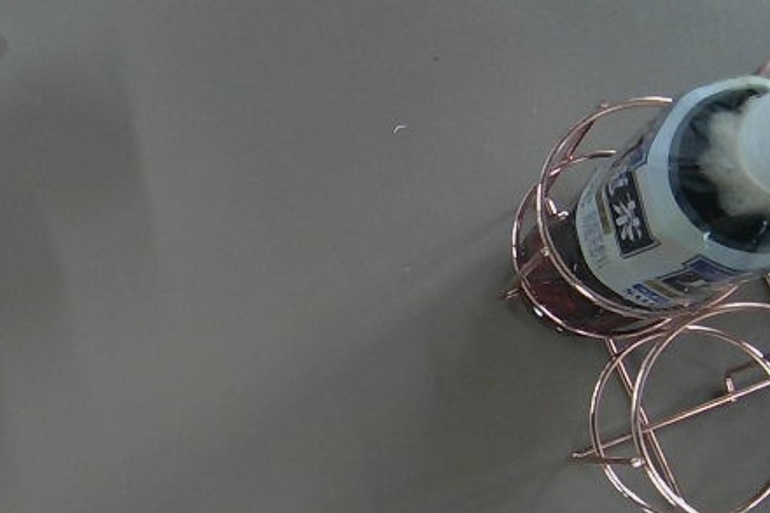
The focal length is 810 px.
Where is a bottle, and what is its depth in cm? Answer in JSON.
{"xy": [727, 191], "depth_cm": 23.8}
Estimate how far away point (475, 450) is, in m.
0.42
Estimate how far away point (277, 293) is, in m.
0.43
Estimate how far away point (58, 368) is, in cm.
43.5
